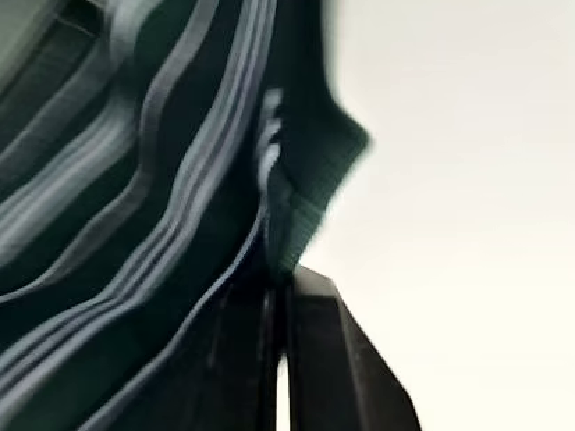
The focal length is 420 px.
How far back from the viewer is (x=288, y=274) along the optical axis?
0.268 feet

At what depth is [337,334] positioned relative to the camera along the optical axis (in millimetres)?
68

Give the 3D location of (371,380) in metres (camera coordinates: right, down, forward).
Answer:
(0.012, 0.025, 0.062)

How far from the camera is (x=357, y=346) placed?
6.7cm

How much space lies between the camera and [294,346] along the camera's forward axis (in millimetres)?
66

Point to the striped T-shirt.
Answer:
(106, 210)

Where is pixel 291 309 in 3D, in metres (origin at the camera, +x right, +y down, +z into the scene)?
(0.001, 0.016, 0.072)

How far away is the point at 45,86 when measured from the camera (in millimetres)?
207

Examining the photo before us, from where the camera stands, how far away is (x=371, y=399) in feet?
0.194

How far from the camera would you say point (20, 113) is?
0.204 meters

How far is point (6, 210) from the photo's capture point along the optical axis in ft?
0.629
